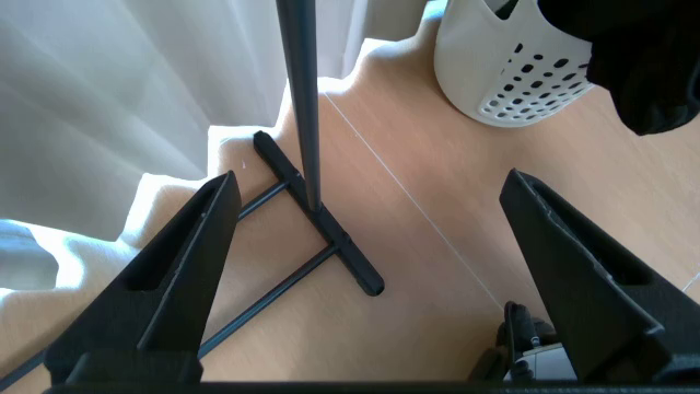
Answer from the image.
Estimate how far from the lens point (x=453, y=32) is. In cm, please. 67.4 centimetres
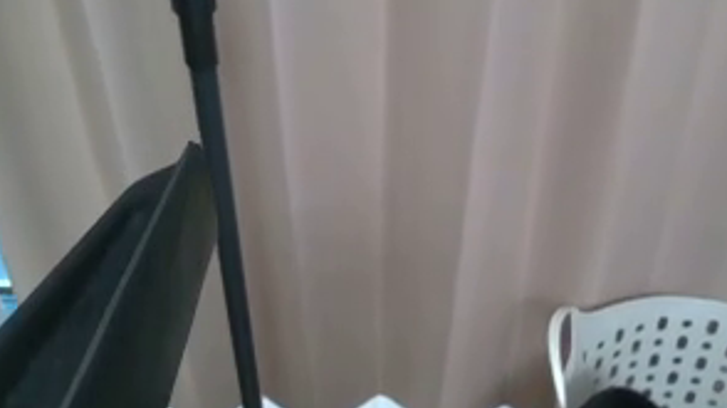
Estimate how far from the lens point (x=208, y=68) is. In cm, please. 65.9 centimetres
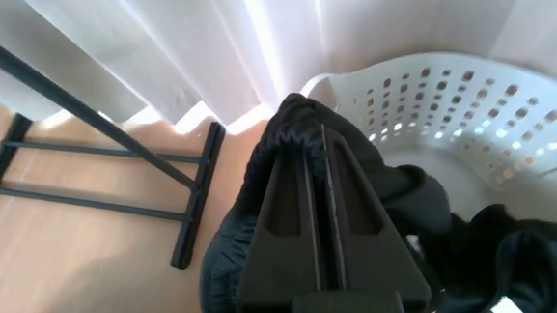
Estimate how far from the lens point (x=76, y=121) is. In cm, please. 109.0 centimetres
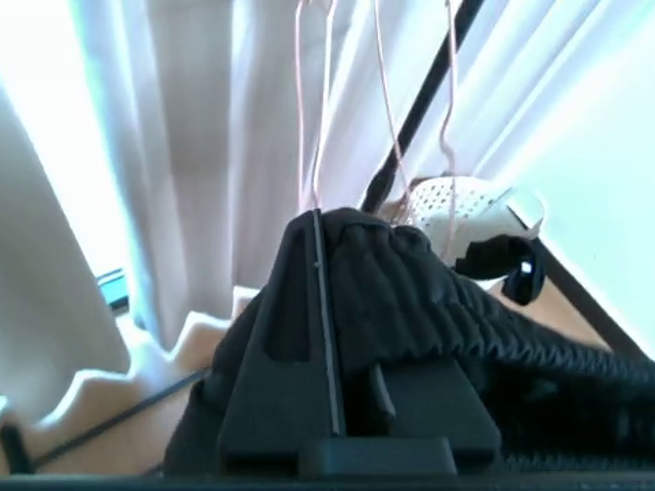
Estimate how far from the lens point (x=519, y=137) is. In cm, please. 152.4 centimetres
